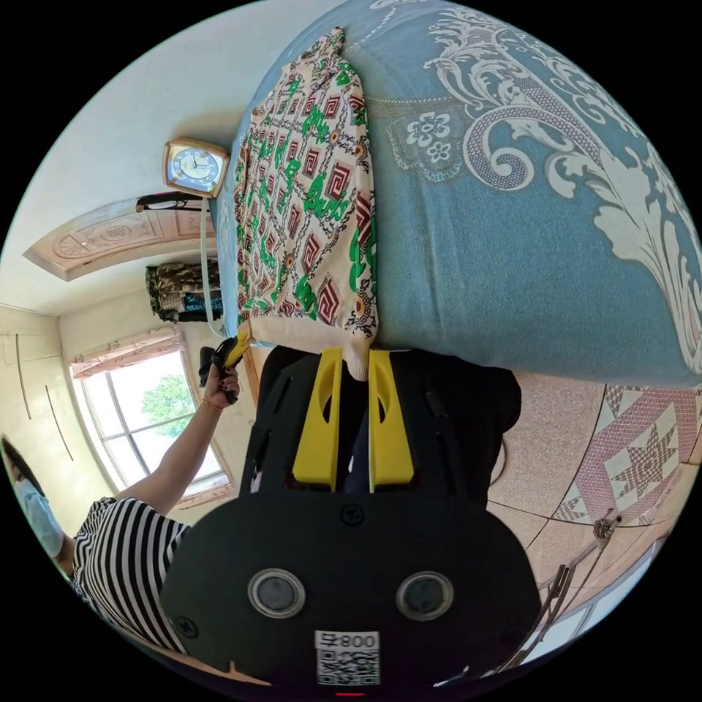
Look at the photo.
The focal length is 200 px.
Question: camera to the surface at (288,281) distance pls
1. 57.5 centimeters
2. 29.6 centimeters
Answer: 2

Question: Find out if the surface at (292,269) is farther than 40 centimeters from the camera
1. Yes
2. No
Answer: 2

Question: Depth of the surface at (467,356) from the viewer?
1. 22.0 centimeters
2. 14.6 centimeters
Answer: 2

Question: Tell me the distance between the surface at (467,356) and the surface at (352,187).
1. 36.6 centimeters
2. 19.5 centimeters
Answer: 2

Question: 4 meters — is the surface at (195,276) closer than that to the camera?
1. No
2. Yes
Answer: 2

